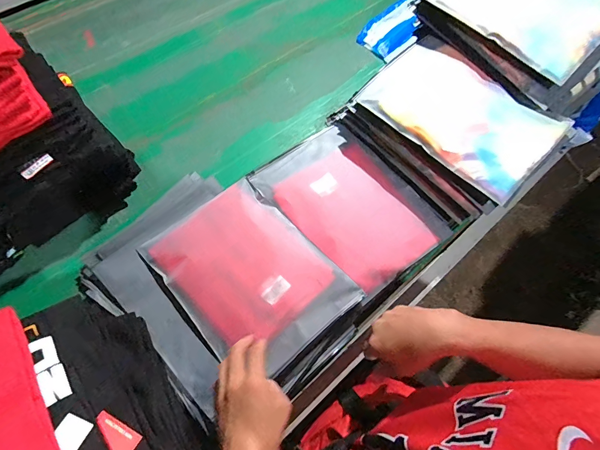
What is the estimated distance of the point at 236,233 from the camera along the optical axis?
2.070 feet

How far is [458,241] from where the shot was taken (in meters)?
0.721

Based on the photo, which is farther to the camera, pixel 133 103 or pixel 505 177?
pixel 133 103

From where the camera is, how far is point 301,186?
2.243 feet

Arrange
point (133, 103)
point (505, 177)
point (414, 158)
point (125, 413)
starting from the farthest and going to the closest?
1. point (133, 103)
2. point (414, 158)
3. point (505, 177)
4. point (125, 413)

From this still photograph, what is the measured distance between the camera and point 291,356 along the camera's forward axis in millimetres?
539

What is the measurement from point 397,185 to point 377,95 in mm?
212

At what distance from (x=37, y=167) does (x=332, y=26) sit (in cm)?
88.0

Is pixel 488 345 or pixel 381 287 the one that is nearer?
pixel 488 345

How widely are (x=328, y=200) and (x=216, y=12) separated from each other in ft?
2.357

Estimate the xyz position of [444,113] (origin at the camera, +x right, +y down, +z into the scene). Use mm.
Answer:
(292, -227, 687)

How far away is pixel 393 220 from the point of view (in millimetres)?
665

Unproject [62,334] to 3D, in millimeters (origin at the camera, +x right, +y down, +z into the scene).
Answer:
(-256, 119, 366)

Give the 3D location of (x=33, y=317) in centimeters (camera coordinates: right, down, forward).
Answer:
(-28.3, 9.8, 36.0)

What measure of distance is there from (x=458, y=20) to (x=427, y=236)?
16.63 inches

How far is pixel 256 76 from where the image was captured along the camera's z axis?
910 millimetres

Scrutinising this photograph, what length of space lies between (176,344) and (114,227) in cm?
27.8

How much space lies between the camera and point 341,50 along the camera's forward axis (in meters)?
0.934

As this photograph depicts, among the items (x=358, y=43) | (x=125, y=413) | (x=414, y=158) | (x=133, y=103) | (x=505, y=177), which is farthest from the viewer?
(x=358, y=43)

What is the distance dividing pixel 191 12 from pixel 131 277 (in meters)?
0.795

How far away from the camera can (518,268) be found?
5.231 ft

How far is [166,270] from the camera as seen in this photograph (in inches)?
23.95
